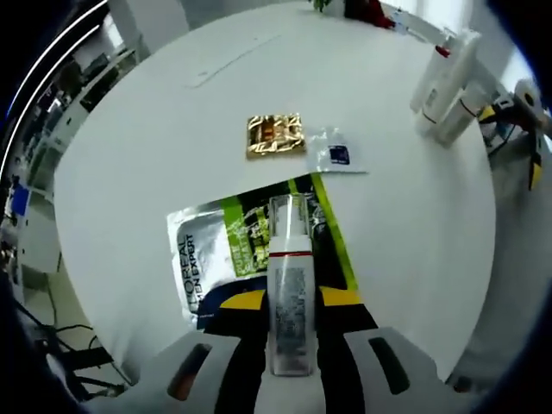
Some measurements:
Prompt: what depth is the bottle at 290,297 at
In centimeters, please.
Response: Approximately 9.2 centimeters.

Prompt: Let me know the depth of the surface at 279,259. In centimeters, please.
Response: The depth is 10.2 centimeters.

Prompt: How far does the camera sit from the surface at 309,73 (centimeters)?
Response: It's roughly 24.4 centimeters from the lens.

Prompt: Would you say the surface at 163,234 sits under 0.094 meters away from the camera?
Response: no

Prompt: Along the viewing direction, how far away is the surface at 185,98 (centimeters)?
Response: 24.2 centimeters from the camera.

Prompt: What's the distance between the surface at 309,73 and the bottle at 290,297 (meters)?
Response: Approximately 0.313 meters.

